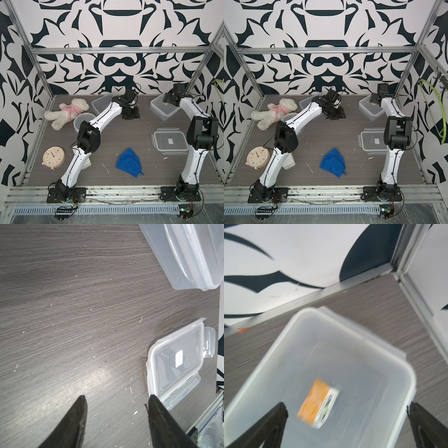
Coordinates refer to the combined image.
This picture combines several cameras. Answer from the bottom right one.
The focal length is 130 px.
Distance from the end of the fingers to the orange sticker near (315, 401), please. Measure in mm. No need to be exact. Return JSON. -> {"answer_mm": 58}
